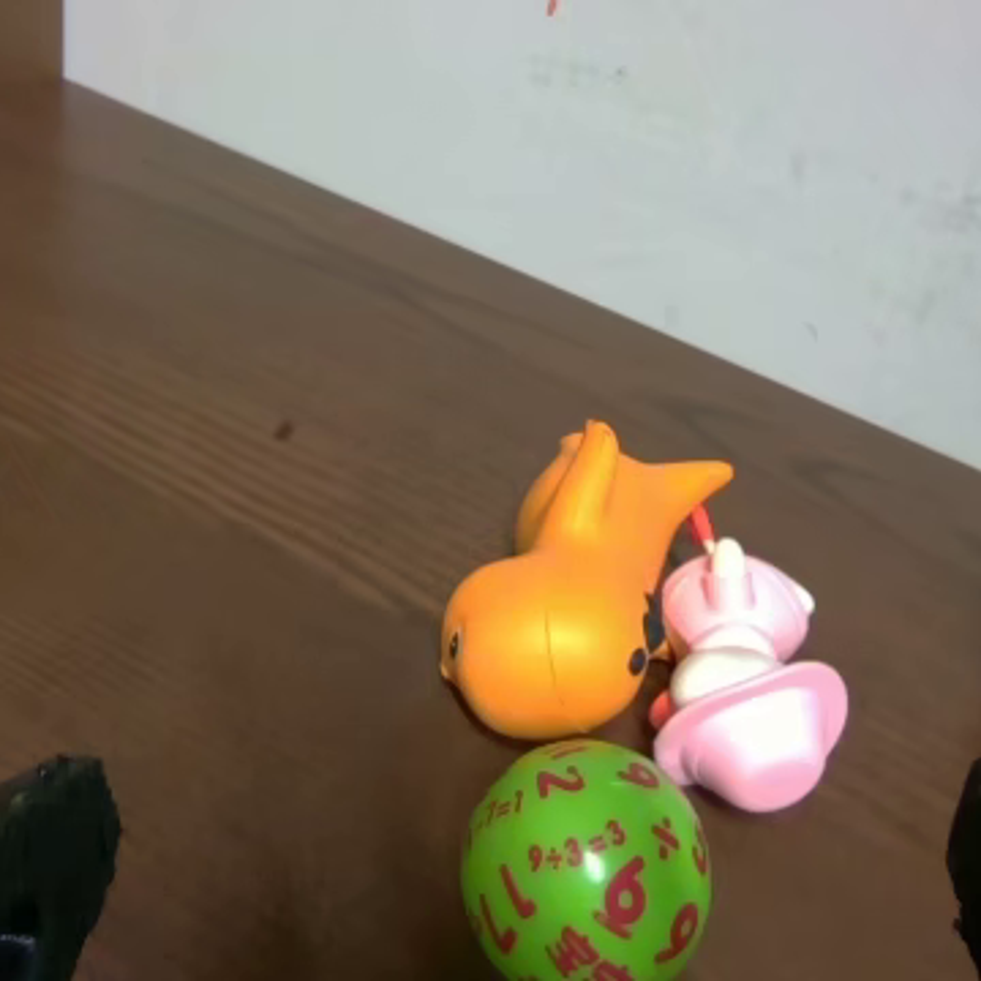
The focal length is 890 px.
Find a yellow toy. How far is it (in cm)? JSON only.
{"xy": [546, 655], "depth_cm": 27.3}
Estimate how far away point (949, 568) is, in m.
0.486
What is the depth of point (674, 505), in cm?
34.8
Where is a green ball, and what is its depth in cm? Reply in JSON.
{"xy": [587, 881], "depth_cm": 21.0}
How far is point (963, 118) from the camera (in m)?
0.499
